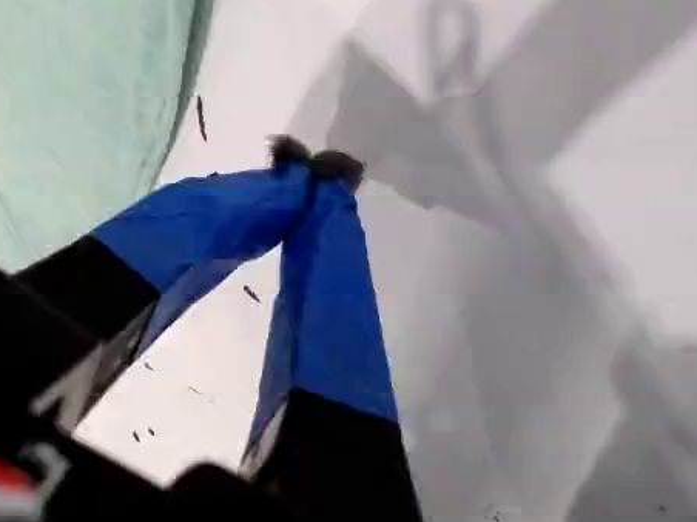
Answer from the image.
distance from camera to the table located at (x=670, y=184)?
Answer: 12.4 centimetres
Do you think point (x=620, y=57) or point (x=424, y=365) is closer to the camera?
Answer: Point (x=620, y=57)
Depth reading at point (x=663, y=259)?
Answer: 12.9 centimetres
